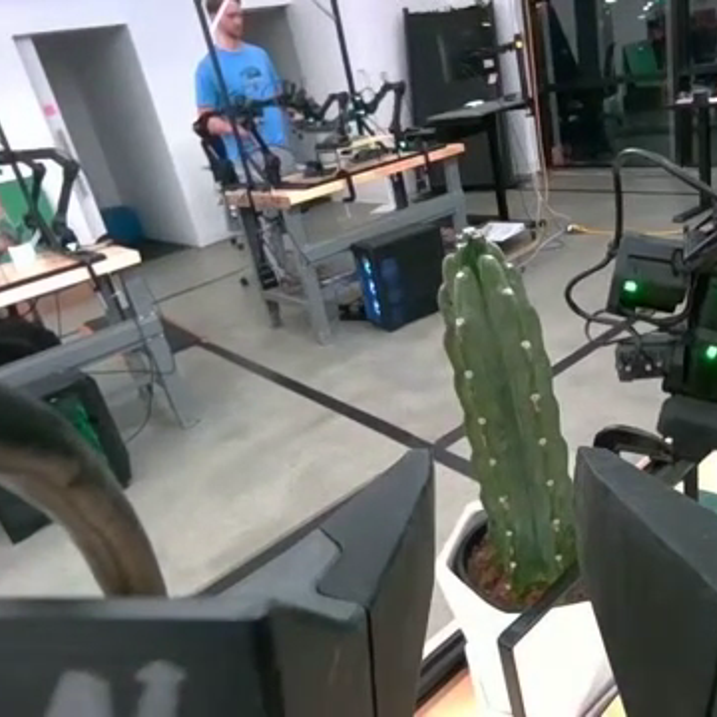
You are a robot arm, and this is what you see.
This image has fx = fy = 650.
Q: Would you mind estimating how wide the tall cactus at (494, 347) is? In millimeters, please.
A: 59 millimeters.
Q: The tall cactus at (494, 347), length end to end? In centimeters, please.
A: 24.9 centimeters.
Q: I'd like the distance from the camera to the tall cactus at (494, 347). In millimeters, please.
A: 393 millimeters.
